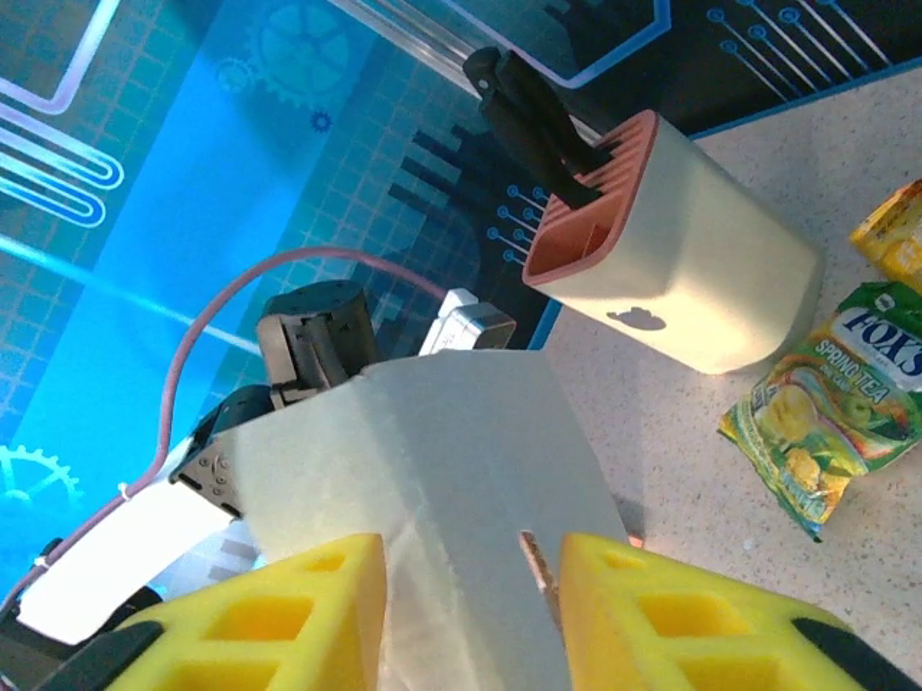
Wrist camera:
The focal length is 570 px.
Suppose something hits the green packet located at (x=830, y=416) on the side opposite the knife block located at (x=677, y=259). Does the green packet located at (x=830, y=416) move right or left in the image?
left
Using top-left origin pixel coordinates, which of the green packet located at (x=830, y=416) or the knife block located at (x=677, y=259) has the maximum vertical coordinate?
the green packet
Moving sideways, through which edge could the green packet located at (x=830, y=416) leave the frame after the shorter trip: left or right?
right
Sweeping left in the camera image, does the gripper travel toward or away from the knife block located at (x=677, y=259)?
away from
